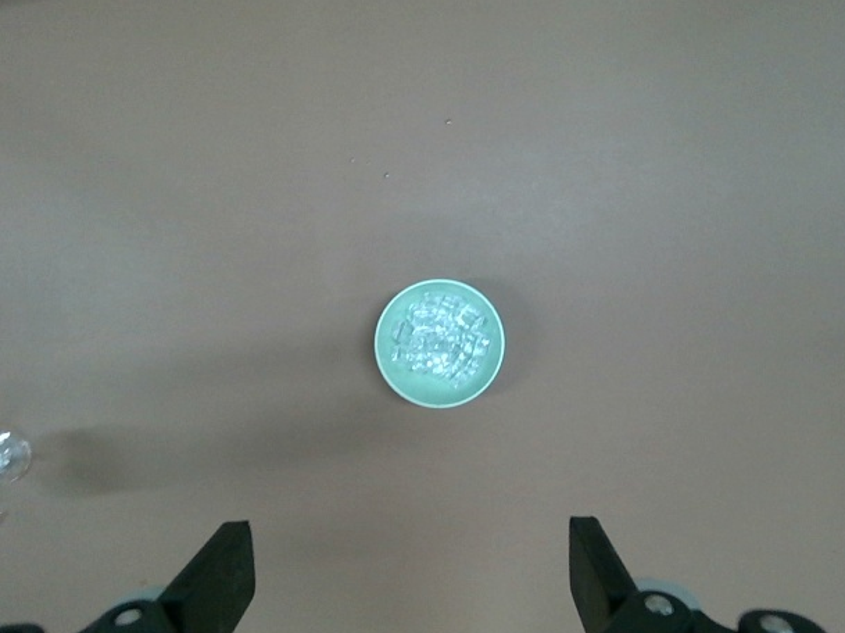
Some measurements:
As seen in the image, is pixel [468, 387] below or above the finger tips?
above
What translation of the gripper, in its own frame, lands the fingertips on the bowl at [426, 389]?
left by 8 mm, down by 52 mm, forward by 424 mm
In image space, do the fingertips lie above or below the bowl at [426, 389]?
below
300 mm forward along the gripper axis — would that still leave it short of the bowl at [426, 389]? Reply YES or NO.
YES
